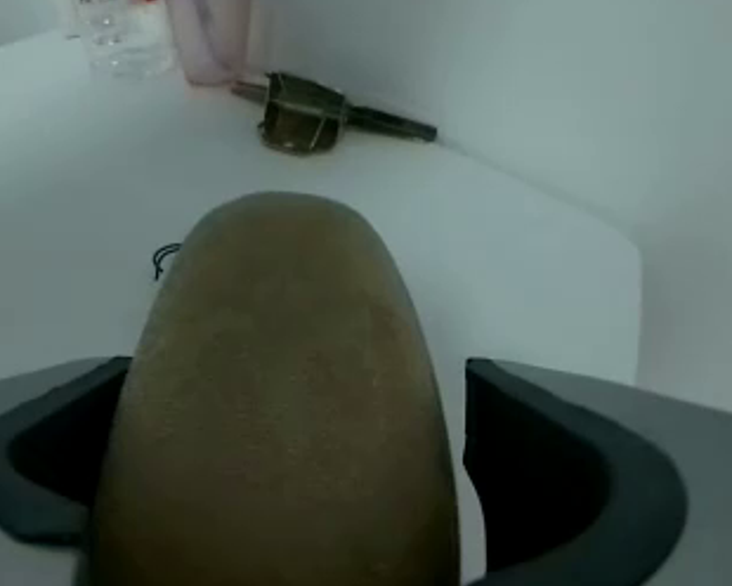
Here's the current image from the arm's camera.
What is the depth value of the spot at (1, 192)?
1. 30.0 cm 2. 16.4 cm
2.
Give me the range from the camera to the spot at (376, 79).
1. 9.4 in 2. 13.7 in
1.
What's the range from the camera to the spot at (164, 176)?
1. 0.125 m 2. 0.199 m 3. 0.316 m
2.
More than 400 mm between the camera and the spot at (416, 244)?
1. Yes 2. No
2.
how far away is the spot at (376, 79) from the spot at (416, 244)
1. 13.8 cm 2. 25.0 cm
1.
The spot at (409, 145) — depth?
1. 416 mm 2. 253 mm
2.
